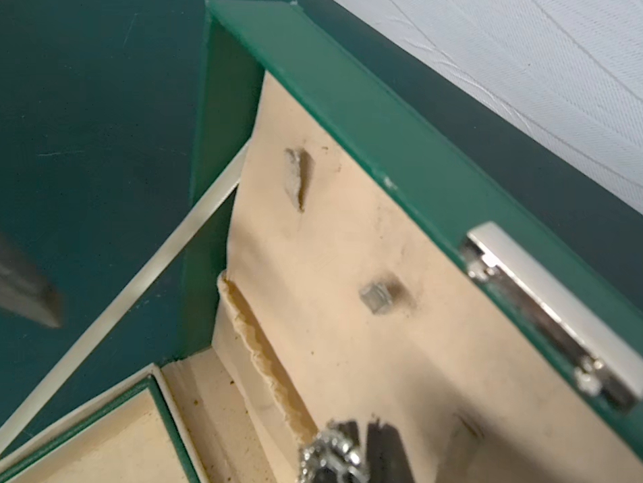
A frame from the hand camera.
Looking at this photo, what's the depth of point (515, 71)?
36.5 centimeters
Can you see whether point (513, 446) or point (220, 220) is farther from the camera?
point (220, 220)
From point (328, 198), how far is point (108, 467)?
17.3 centimeters
